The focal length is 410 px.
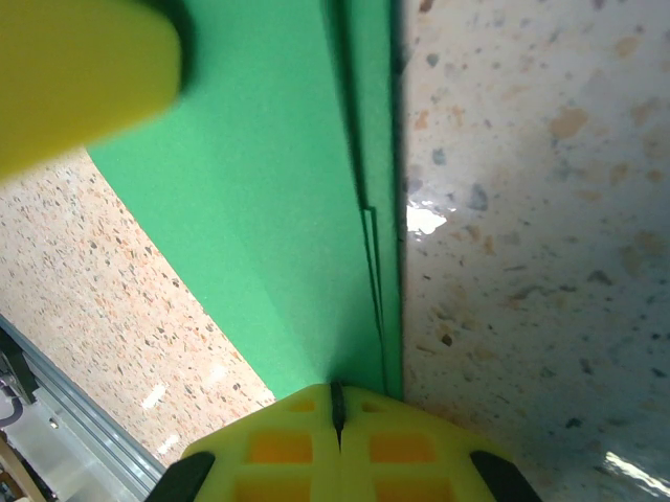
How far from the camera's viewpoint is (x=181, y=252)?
10.7 centimetres

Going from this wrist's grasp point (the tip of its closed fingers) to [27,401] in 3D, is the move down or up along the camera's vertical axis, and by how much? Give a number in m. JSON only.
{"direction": "down", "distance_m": 0.088}

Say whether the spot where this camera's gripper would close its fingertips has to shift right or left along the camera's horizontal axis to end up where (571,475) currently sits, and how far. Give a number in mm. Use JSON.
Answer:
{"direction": "right", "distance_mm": 37}

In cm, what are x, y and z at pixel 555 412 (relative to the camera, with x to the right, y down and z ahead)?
(3.4, 2.4, 6.3)

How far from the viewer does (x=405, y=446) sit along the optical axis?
0.231 ft

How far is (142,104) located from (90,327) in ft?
0.505

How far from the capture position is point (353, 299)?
7.5cm

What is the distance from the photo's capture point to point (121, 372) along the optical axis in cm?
18.5

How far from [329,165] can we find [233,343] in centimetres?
6.5

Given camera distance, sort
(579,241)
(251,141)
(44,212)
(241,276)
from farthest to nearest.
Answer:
(44,212), (241,276), (251,141), (579,241)

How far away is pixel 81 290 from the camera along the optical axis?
0.169 metres

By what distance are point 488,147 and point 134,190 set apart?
3.59 inches

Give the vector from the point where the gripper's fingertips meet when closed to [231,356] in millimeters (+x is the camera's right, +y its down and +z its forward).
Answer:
(-31, -6, 23)

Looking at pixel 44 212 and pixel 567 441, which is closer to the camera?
pixel 567 441

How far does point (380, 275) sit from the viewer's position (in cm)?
6.9

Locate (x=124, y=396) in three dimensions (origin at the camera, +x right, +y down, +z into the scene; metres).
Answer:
(-0.105, 0.070, 0.200)

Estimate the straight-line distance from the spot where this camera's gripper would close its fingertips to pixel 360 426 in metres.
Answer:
0.023

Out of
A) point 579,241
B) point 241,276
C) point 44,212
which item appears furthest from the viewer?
point 44,212

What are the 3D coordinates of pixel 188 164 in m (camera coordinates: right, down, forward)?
(-0.032, -0.019, 0.087)

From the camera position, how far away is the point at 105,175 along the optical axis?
0.366 ft

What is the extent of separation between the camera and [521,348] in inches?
2.43

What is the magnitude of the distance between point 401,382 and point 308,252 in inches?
1.23

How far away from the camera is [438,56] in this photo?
0.051 metres

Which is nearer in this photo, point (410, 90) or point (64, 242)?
point (410, 90)

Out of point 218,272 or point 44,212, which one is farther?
point 44,212

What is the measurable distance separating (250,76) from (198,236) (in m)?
0.045
